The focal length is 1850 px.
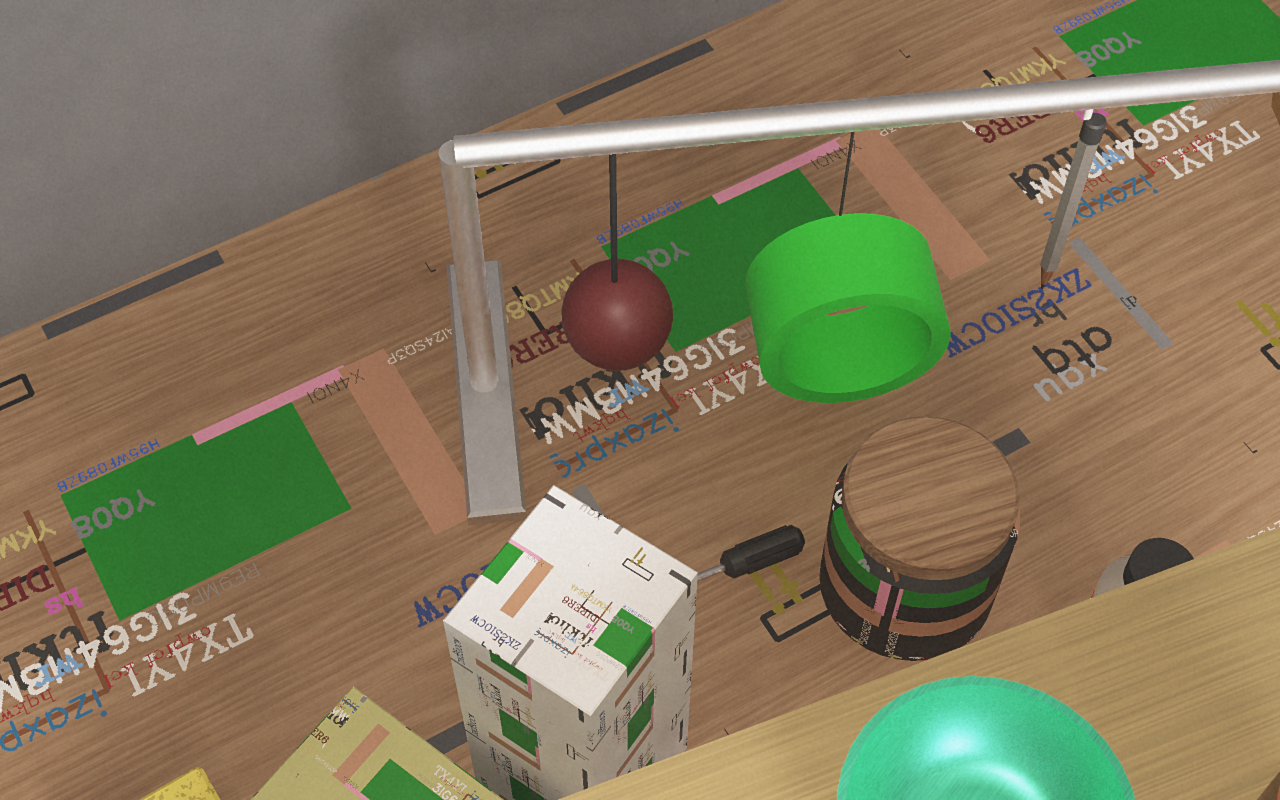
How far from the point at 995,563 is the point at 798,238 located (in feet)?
0.597

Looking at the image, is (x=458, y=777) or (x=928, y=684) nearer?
(x=928, y=684)

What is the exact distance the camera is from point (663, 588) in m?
0.717

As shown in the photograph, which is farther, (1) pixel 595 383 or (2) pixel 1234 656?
(1) pixel 595 383

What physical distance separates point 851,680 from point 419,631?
0.213 metres

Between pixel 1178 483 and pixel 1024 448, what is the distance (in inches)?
3.16

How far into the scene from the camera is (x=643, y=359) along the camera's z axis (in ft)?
3.044

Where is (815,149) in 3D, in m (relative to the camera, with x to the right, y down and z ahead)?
(0.102, -0.146, 1.077)

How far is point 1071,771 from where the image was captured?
0.596 metres

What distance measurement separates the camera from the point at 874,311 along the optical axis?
957mm

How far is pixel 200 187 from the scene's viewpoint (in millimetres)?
996

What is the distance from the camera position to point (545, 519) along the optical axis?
73.3cm

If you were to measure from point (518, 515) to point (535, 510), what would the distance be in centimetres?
20.5

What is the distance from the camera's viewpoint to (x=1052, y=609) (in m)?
0.919

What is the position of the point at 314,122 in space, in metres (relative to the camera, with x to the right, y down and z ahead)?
(-0.177, -0.151, 1.004)

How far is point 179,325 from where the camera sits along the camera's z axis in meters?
1.009

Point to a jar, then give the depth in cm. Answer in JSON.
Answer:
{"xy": [919, 537], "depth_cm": 82.8}

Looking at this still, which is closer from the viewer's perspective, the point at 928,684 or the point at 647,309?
the point at 928,684
